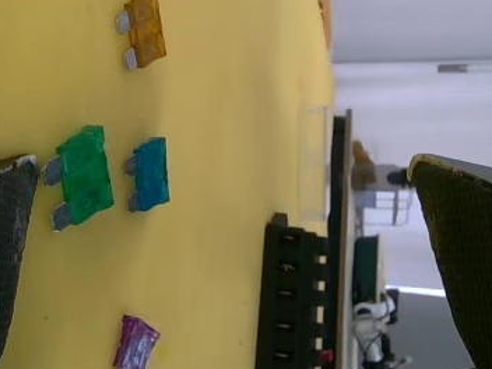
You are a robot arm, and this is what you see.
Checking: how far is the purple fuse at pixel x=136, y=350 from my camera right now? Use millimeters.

Looks like 144 millimeters.

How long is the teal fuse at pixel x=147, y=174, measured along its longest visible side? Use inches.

I'd say 0.8 inches.

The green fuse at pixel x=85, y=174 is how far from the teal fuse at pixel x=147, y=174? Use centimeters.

My estimate is 3.5 centimeters.

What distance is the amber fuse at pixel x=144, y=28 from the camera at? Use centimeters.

The amber fuse at pixel x=144, y=28 sits about 15.1 centimeters away.

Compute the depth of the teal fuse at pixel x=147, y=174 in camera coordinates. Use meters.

It's roughly 0.153 meters from the lens.

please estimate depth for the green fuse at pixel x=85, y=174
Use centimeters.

Roughly 12.0 centimeters from the viewpoint.

